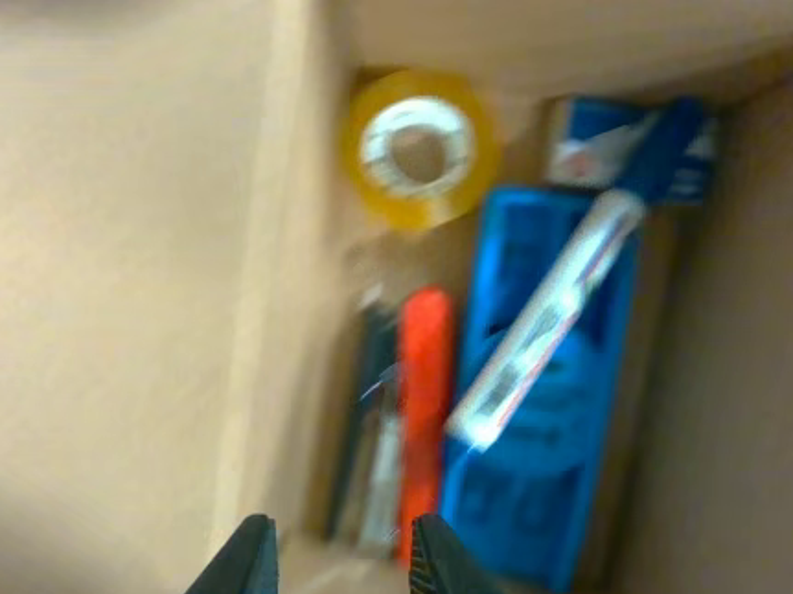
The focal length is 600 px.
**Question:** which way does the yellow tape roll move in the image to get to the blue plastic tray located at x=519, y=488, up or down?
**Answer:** down

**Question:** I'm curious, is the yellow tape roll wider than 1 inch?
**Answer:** yes

